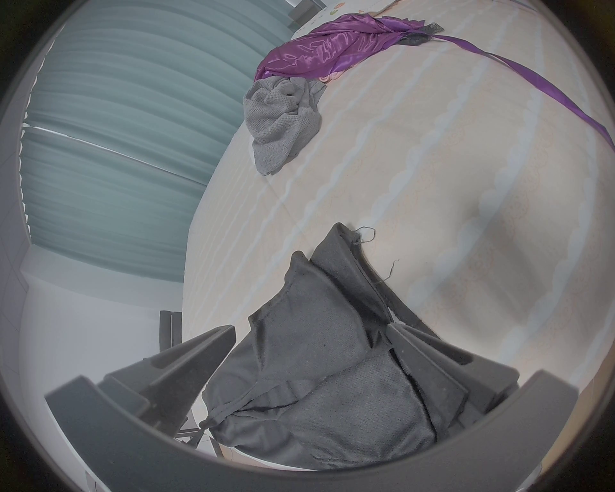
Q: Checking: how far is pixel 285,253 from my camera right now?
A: 228 millimeters.
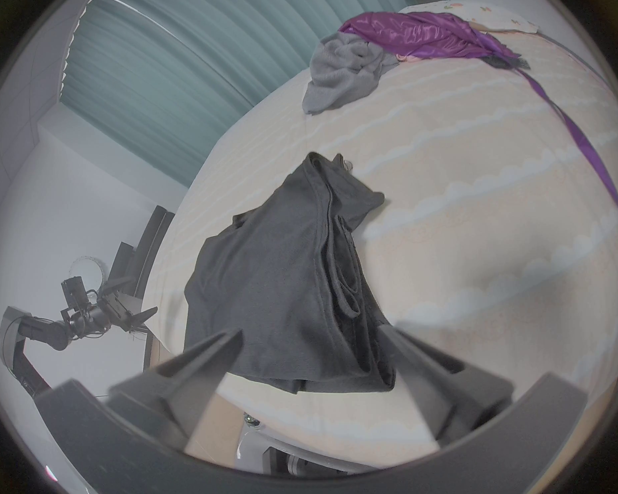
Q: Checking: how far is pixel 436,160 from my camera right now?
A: 127 millimeters.
